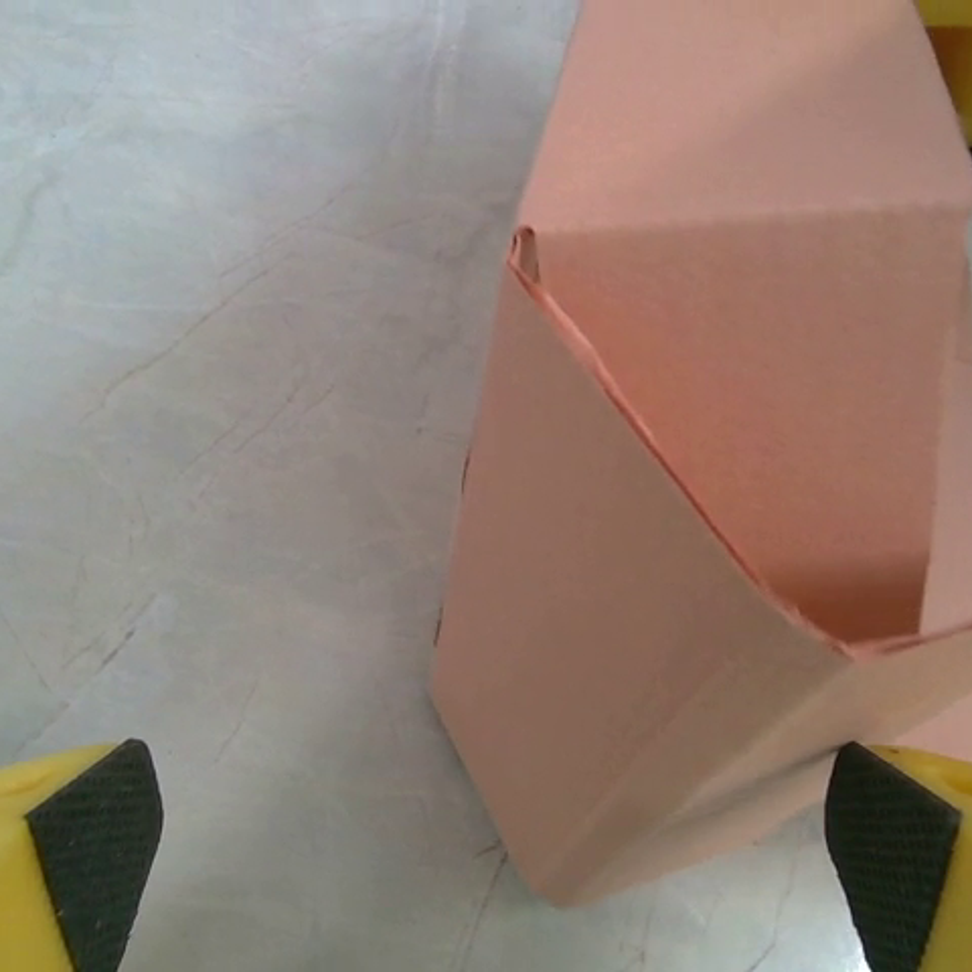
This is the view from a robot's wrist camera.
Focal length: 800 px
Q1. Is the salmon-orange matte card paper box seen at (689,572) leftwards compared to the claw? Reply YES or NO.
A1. NO

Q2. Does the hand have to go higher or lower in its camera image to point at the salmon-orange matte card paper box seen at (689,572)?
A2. Up

